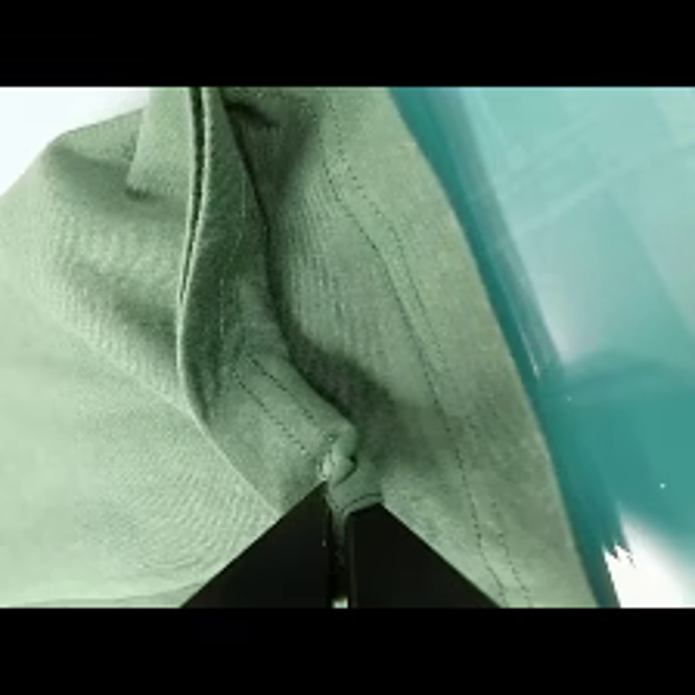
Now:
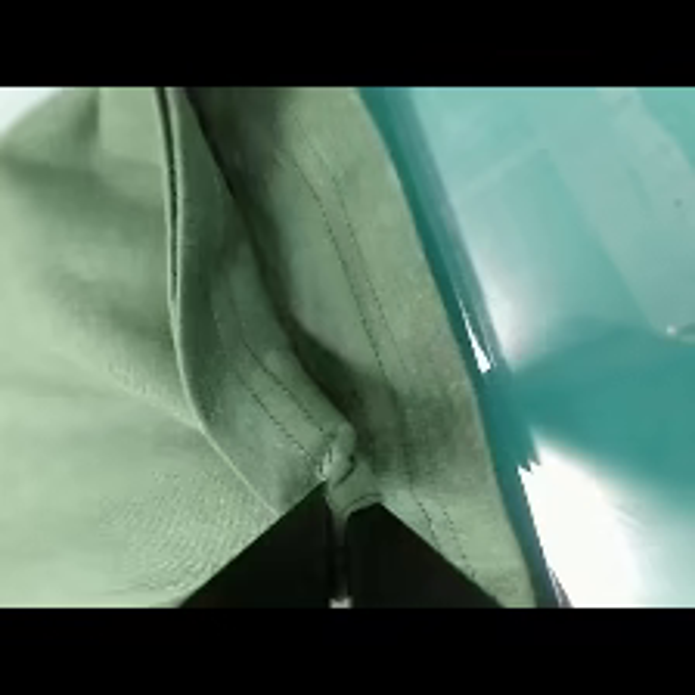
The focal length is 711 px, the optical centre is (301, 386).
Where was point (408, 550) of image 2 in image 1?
on the gripper
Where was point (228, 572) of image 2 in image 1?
on the gripper
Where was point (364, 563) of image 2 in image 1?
on the gripper
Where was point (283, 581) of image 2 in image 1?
on the gripper
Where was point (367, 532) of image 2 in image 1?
on the gripper
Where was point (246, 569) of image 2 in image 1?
on the gripper
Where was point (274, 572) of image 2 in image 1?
on the gripper
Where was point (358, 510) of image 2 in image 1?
on the gripper
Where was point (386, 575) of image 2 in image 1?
on the gripper
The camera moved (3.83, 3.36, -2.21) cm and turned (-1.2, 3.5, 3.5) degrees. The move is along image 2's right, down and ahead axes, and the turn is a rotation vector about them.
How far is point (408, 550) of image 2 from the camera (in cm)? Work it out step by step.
Match in image 1: it moves with the camera, so can't triangulate
Estimated depth ≈ 12.5 cm
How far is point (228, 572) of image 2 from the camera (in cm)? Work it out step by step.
Match in image 1: it moves with the camera, so can't triangulate
Estimated depth ≈ 11.9 cm
